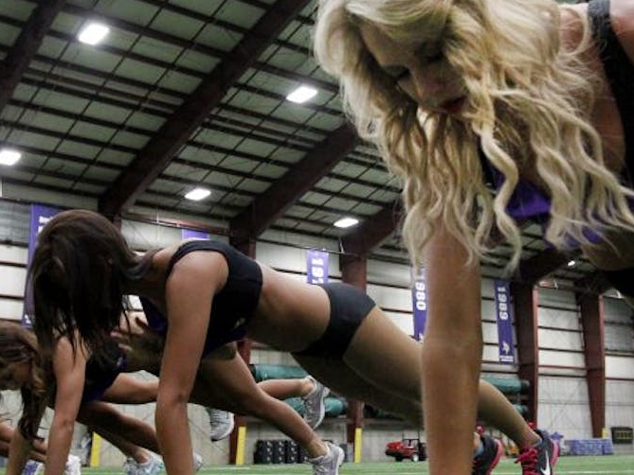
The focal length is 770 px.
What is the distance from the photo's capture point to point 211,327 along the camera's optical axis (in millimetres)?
3300

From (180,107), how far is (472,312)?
1687 cm

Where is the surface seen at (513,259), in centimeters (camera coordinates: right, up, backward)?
(37, -4, -141)

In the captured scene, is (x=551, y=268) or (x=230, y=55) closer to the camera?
(x=230, y=55)

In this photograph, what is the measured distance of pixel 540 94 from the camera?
130 centimetres

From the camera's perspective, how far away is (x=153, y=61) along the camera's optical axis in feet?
54.4

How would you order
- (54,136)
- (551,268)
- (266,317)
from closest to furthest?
(266,317)
(54,136)
(551,268)

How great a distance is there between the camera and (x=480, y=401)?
334 cm

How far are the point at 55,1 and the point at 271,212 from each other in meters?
8.49

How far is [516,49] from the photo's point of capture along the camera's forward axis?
1292mm

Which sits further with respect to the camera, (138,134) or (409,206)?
(138,134)

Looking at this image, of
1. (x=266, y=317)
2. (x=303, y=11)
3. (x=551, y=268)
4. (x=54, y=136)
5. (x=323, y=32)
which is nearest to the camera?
(x=323, y=32)

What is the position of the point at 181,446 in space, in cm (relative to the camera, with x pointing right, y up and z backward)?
(-42, -67, -253)

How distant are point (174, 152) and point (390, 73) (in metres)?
17.1

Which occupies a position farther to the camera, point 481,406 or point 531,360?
point 531,360

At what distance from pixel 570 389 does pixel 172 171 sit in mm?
16423

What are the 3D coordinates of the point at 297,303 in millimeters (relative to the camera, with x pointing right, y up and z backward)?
(-74, -271, -3212)

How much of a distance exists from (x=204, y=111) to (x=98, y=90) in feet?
7.21

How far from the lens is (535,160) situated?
54.0 inches

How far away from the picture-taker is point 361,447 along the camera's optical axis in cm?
2306

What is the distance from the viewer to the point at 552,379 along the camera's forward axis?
27.0m

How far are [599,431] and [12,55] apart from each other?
22.2 metres

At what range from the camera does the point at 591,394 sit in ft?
90.2
